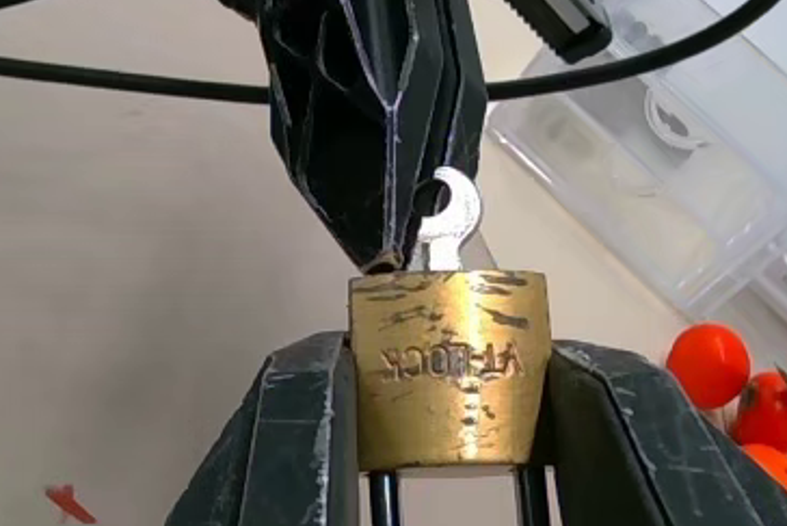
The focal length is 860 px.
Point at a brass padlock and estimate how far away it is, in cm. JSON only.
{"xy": [450, 373], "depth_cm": 9.8}
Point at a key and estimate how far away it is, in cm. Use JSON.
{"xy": [446, 224], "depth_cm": 11.5}
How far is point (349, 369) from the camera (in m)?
0.098
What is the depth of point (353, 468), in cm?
8.3
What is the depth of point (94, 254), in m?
0.284
